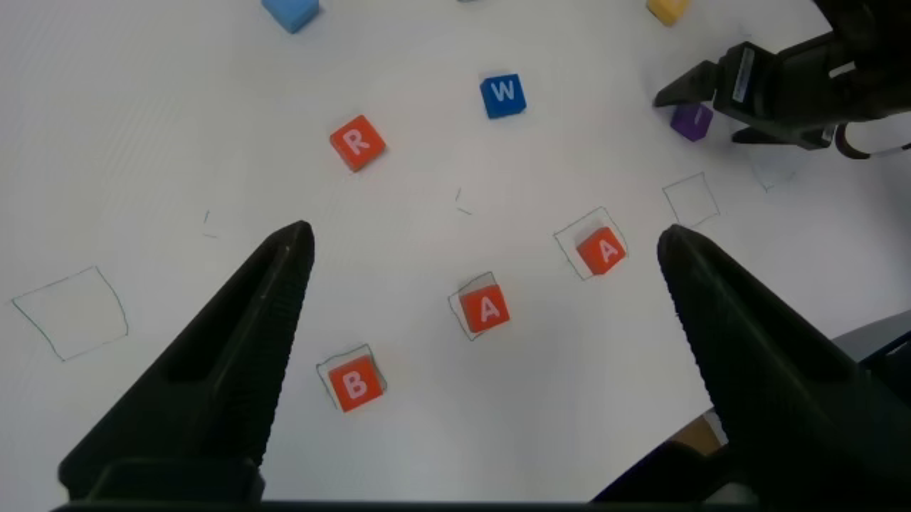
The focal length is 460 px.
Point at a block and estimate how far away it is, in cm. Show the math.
Pixel: (359, 144)
Edge pixels: (345, 126), (371, 160)
Span in pixels = √((371 − 345)² + (160 − 126)²) = 43 px
Actual span ≈ 3.1 cm
Distance from the camera = focal length × actual span / span in pixels = 460 × 3.1 / 43 = 33.2 cm
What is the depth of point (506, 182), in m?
0.382
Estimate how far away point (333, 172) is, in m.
0.345
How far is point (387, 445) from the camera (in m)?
0.336
